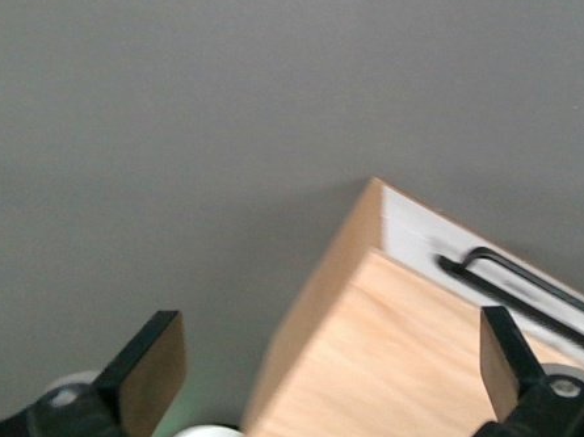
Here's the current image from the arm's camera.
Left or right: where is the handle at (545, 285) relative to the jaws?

Right.

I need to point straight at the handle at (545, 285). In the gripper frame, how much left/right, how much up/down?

Right by 6.6 inches, down by 3.3 inches.

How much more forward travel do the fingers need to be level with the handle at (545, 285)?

11.0 inches.

